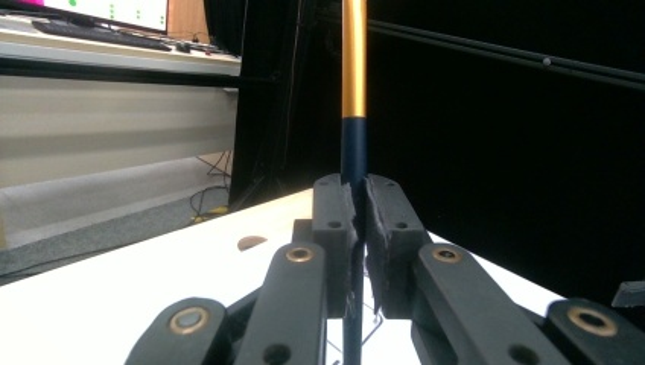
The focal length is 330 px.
what is distance of the surface at (413, 128) to the camera
Report lengths in metres. Roughly is fine.
1.21 meters
How far is the surface at (572, 88) to the surface at (463, 136)? Report lengths in metres. Roughly is fine.
0.32 meters
Compute the depth of the surface at (64, 183) in camera coordinates. Report lengths in metres. Roughly is fine.
1.48 meters
Please estimate how far the surface at (595, 292) lies from the surface at (219, 239). Report lengths in metres. Roughly is fine.
1.13 meters
Find the depth of the surface at (463, 136). Report lengths in metres. Roughly is fine.
1.12 meters
